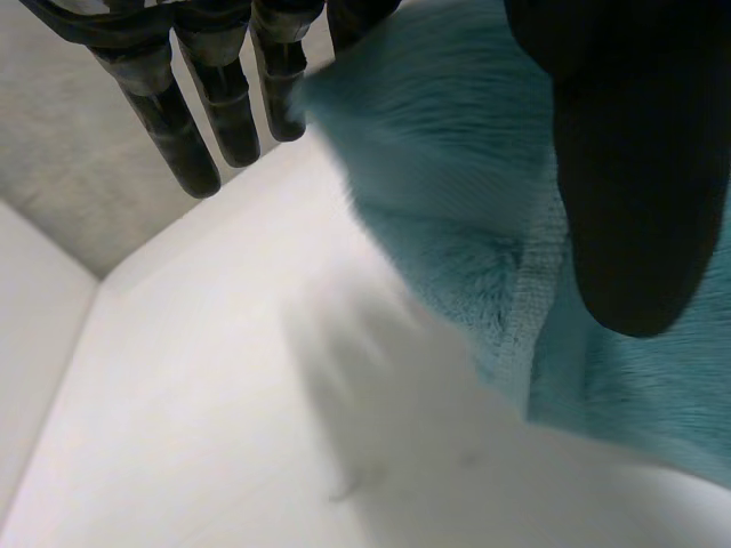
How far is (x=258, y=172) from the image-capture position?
2.030 ft

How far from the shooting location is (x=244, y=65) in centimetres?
60.9

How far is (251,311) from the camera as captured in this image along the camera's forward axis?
35.5 cm

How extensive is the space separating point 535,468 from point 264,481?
0.132m

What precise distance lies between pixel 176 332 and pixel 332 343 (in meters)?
0.194

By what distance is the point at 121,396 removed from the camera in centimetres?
36.7

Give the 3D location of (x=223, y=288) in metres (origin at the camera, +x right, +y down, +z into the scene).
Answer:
(-0.133, 0.010, 0.415)

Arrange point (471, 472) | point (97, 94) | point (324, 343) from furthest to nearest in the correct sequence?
point (97, 94) > point (324, 343) > point (471, 472)

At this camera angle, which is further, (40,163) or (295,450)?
(40,163)

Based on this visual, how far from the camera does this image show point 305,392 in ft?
0.841

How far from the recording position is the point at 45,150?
583mm

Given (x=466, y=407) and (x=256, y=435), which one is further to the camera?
(x=256, y=435)

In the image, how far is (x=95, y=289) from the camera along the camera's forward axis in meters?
0.628

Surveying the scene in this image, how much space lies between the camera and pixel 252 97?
2.063ft

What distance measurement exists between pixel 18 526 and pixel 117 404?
9.6 cm

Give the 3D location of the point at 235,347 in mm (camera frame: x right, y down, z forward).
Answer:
(-96, 51, 330)

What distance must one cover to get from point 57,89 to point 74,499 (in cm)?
50.2
